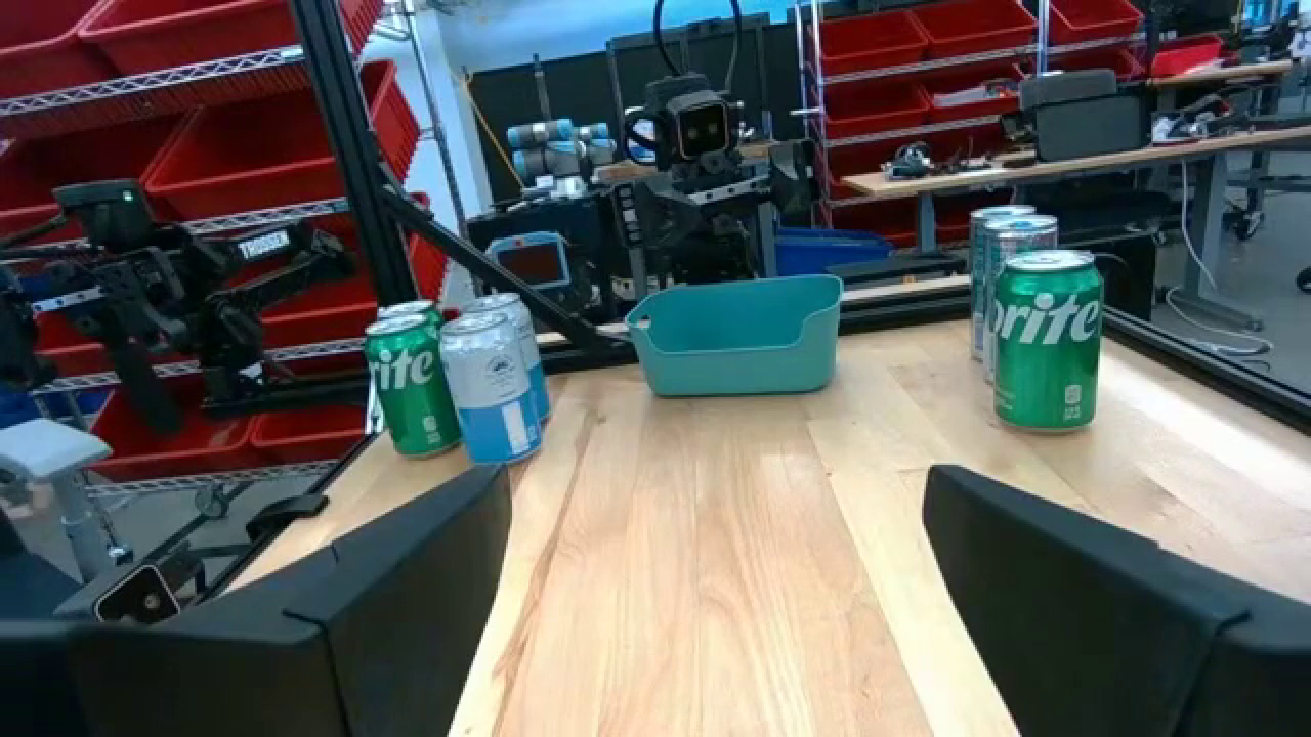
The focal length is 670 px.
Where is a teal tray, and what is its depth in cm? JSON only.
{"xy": [771, 330], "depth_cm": 70.7}
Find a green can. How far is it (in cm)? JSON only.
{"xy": [1049, 283], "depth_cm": 43.3}
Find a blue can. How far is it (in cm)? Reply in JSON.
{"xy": [502, 304], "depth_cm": 58.4}
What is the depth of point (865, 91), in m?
2.831
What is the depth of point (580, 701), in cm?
31.0
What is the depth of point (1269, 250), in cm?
317.9
